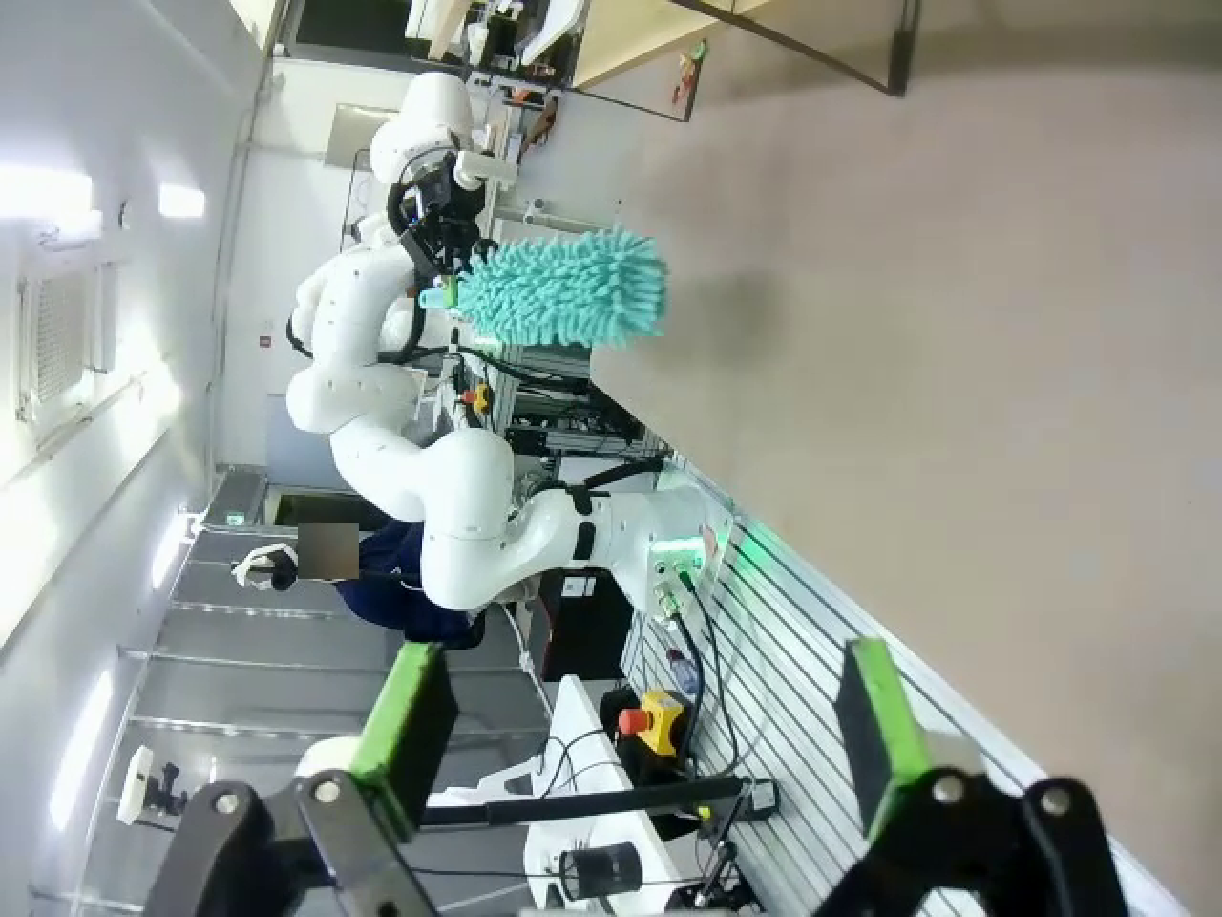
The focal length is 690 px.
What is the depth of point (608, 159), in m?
3.76
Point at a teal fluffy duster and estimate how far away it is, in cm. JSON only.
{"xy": [592, 291], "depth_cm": 59.0}
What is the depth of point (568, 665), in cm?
239.9
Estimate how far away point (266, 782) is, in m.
2.57
